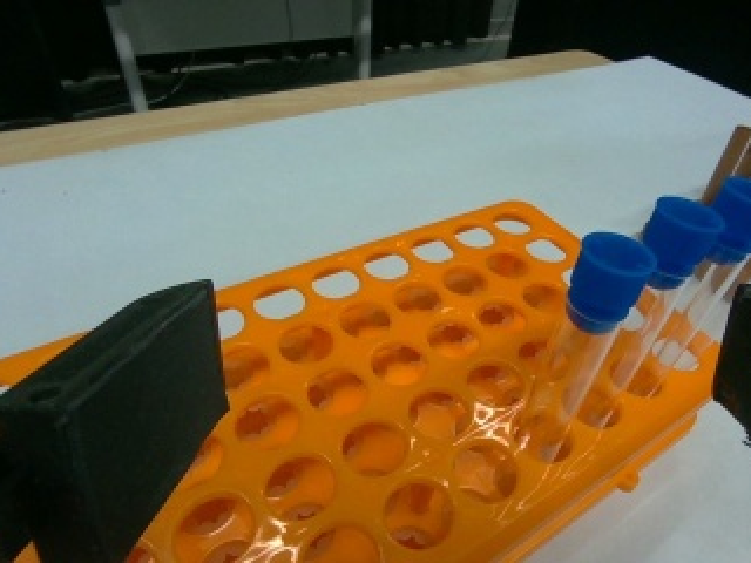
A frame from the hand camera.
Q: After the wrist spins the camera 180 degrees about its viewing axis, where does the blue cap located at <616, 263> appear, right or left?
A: Left
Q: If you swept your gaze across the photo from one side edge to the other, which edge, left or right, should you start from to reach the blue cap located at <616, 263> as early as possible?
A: Right
